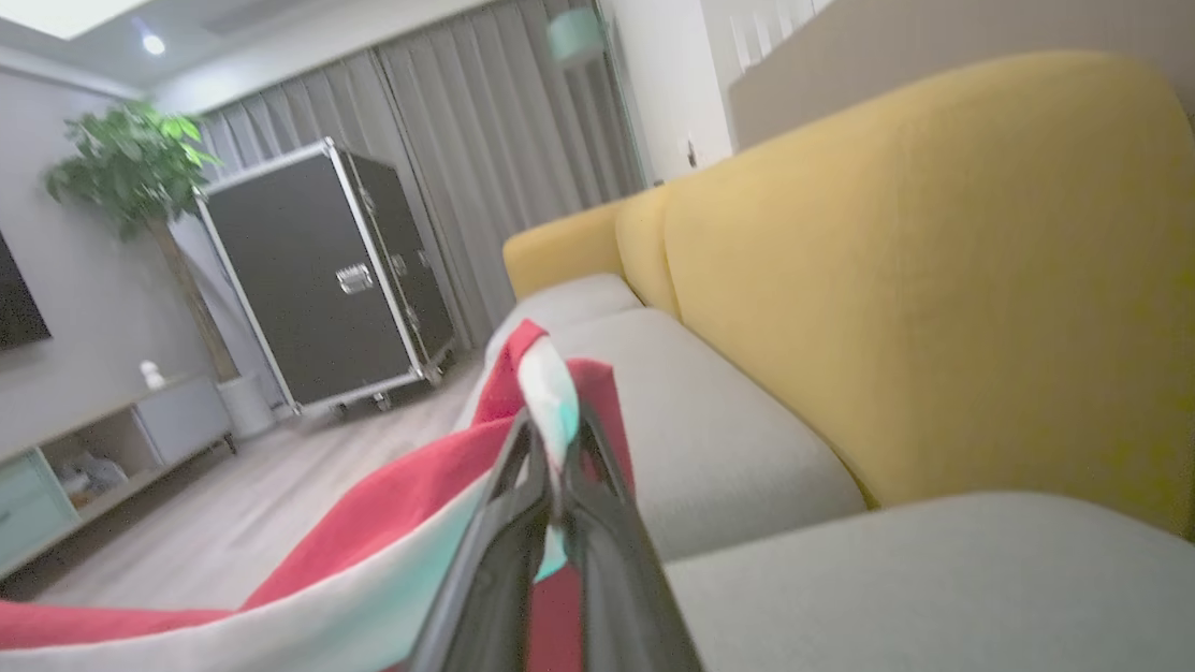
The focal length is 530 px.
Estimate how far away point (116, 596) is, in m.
1.587
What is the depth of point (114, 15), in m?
2.568
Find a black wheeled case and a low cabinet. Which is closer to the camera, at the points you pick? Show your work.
Black wheeled case: pixel (324, 268), depth ≈ 249.9 cm
Low cabinet: pixel (3, 485), depth ≈ 172.6 cm
Comparison: 172.6 < 249.9
Answer: low cabinet
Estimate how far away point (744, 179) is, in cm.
81.0
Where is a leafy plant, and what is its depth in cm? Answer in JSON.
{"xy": [133, 162], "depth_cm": 270.2}
